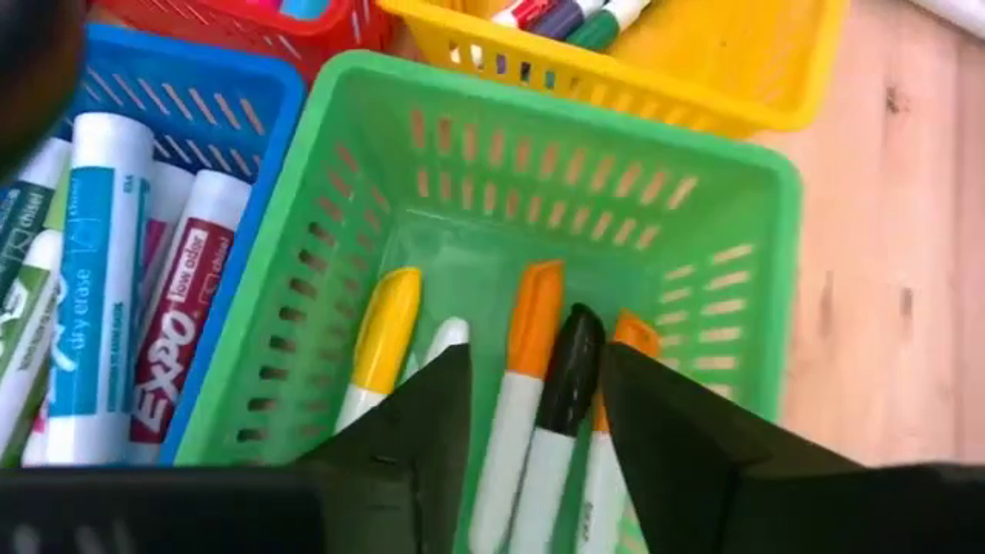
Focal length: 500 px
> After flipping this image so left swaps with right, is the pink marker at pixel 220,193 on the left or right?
right
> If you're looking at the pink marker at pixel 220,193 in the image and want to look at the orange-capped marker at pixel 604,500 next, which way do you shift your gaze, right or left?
right
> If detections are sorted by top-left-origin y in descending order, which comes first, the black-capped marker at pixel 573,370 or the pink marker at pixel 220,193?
the black-capped marker
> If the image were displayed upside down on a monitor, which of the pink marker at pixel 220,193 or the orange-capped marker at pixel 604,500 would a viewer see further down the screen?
the pink marker
